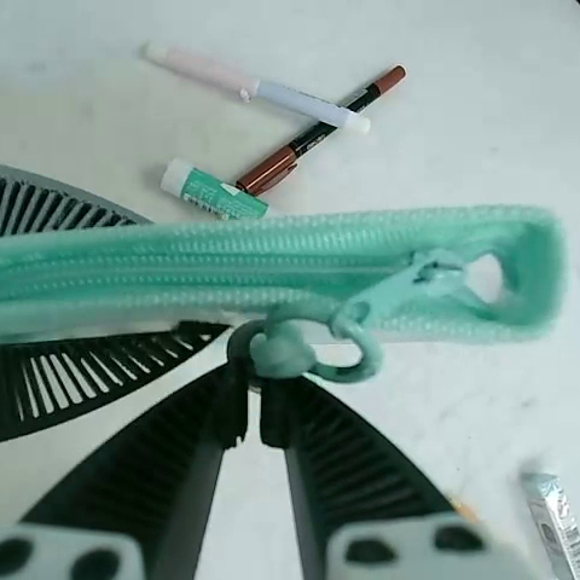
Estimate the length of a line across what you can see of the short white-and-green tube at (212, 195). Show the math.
True size ≈ 1.8 cm
Edge pixels: (206, 210), (220, 181)
Apparent size = √((220 - 206)² + (210 - 181)²) = 32 px
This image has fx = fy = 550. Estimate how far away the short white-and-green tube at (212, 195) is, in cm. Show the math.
Distance = focal length · true size / apparent size = 550 · 1.8 / 32 = 30.9 cm
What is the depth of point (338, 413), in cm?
11.3
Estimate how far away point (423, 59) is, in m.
0.364
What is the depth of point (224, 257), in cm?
12.7
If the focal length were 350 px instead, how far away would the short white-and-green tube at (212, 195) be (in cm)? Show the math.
Distance = focal length · true size / apparent size = 350 · 1.8 / 32 = 19.7 cm
